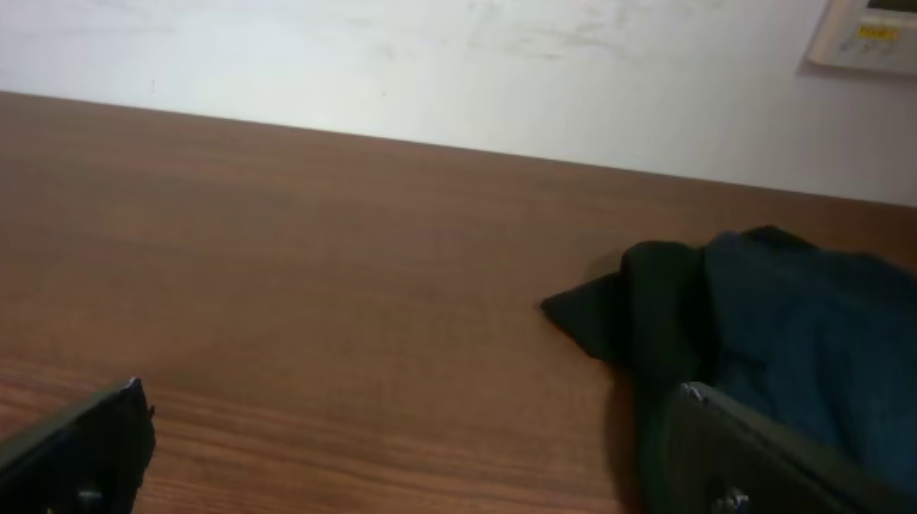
Distance the end effector must still advance to come level with the dark garment near 780,319? Use centimetres.
Answer: 18
Is the dark garment near 780,319 to your left, gripper-wise?
Answer: Nope.
